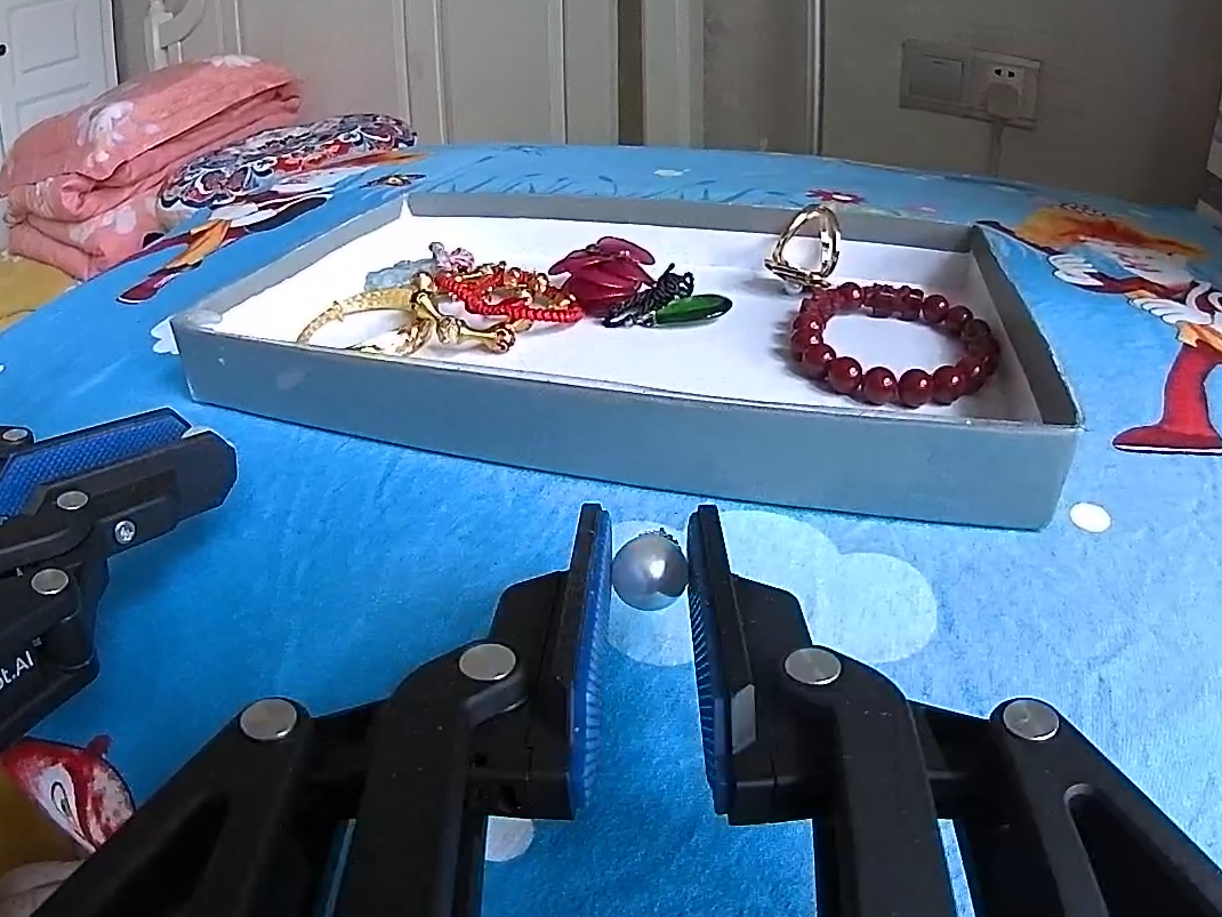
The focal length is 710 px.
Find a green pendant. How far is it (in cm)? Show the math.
Pixel: (707, 306)
Edge pixels: (645, 319), (731, 302)
Apparent span = sqrt((731 - 645)^2 + (319 - 302)^2) = 88 px
True span ≈ 3.3 cm
Depth = focal length * true span / apparent span = 710 * 3.3 / 88 = 26.6 cm
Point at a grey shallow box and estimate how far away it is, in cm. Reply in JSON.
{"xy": [821, 456], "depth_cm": 16.6}
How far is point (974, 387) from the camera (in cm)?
21.3
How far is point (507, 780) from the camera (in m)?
0.060
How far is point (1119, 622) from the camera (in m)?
0.130
